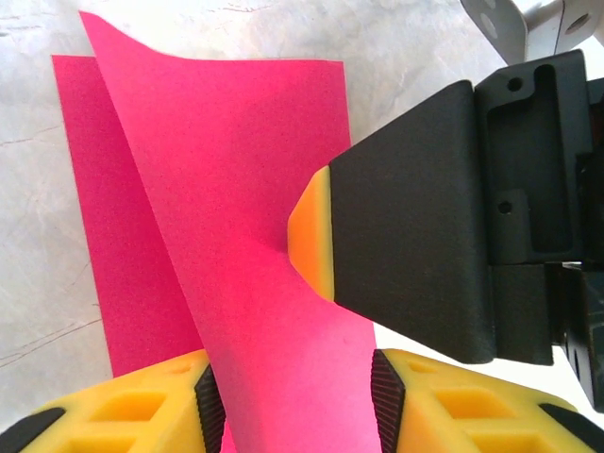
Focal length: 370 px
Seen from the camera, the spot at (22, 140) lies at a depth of 98mm.
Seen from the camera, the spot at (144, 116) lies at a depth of 111mm.
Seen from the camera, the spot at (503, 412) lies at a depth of 63mm.
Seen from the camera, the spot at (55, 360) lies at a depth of 101mm.
